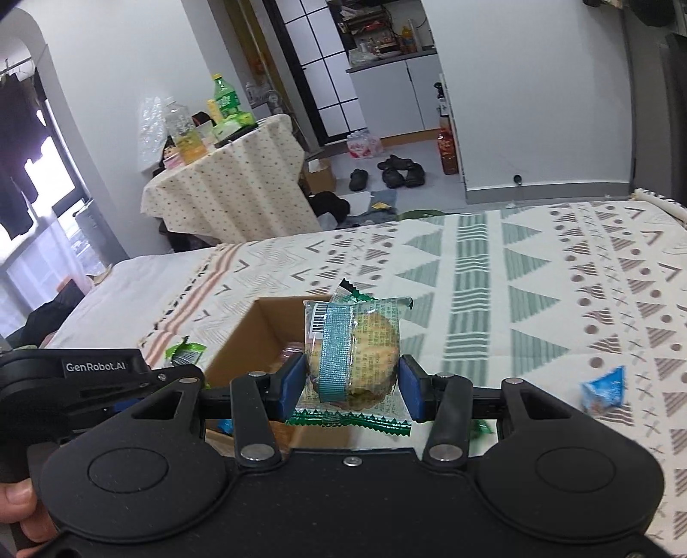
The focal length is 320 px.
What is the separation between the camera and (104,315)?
0.802 m

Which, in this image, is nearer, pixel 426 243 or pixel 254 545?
pixel 254 545

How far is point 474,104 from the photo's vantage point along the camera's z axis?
3.920 ft

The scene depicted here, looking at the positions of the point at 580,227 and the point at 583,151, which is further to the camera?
the point at 583,151

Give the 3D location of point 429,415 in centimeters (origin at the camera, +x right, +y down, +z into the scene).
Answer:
(2.4, 4.2, 9.1)

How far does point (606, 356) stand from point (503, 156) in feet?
4.310

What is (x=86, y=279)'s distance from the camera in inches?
79.48

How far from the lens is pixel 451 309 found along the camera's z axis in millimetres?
423

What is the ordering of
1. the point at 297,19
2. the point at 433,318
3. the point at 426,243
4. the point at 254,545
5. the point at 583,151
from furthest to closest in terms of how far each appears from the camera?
the point at 297,19
the point at 583,151
the point at 426,243
the point at 433,318
the point at 254,545

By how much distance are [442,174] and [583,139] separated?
3.036 ft

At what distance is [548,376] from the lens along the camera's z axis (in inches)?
11.36

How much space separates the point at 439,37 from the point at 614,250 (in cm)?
118.4

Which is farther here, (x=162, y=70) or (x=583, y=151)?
(x=162, y=70)

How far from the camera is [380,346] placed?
5.05 inches

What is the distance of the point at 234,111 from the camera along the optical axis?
92.1cm

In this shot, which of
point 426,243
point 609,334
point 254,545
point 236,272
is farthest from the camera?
point 236,272

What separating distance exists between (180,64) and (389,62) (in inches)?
62.59

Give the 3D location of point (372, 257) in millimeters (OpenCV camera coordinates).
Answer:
(37, -43, 586)

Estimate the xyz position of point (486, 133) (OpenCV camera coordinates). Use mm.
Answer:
(618, -678, 1270)

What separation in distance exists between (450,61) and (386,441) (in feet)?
4.631

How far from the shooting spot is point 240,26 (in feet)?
7.734

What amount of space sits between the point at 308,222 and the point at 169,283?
0.486m

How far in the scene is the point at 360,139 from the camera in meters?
2.438
